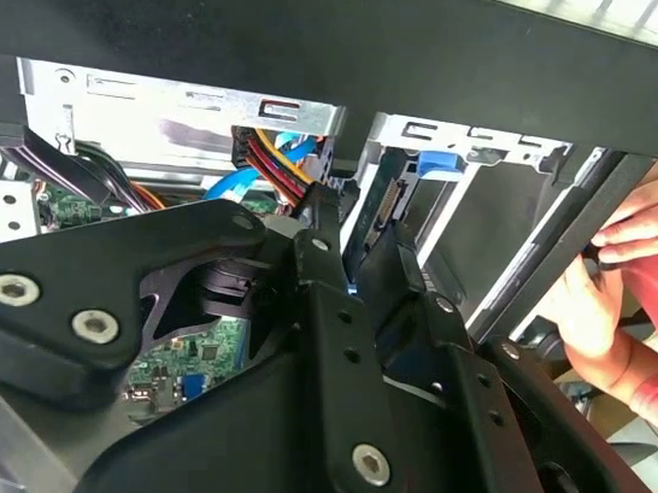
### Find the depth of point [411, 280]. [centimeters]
13.4

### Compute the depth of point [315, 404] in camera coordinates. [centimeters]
7.3

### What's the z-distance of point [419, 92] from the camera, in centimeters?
14.1

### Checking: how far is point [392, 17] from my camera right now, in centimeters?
12.4

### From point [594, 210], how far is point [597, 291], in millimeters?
355

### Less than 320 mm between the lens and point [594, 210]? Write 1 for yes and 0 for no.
1

